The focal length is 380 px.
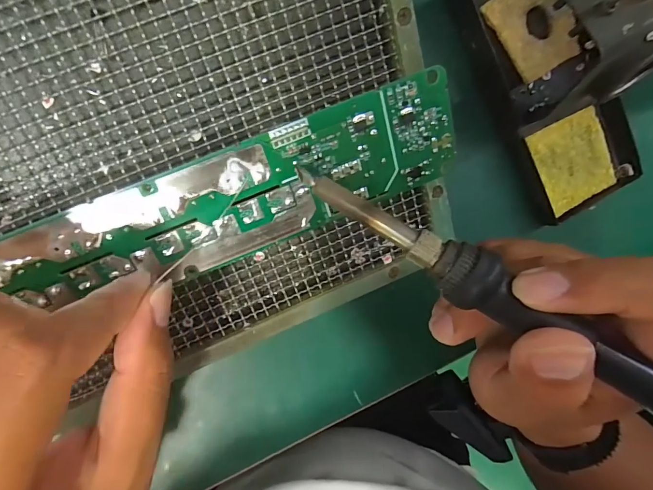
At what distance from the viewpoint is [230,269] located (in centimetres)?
19.1

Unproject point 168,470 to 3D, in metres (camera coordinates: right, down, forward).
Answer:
(-0.099, 0.140, 0.224)

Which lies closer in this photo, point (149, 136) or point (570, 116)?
point (149, 136)

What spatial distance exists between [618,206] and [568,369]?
1.591 ft

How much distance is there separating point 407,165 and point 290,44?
0.075 meters

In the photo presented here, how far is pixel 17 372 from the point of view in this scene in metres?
0.085

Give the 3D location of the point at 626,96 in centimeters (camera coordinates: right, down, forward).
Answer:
(24.1, -12.1, 33.8)

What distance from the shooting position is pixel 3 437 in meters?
0.082

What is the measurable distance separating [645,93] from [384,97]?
0.285 metres

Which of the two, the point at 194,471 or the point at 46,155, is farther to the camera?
the point at 194,471

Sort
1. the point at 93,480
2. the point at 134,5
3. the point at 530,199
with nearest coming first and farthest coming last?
the point at 93,480
the point at 134,5
the point at 530,199

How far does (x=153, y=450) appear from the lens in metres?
0.127

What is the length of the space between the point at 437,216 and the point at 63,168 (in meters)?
0.185

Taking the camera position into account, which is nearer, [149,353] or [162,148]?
[149,353]

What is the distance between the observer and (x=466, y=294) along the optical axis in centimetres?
13.9

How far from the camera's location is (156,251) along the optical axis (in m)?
0.153

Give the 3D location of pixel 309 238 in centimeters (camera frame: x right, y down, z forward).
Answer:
(-1.0, -0.3, 20.0)

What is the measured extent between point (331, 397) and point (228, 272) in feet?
0.376

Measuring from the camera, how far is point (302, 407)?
0.793ft

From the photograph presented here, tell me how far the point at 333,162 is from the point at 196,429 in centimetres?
18.4

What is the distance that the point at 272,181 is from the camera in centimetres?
15.7

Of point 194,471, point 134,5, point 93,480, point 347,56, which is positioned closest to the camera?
point 93,480

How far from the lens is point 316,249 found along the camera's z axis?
0.667 feet
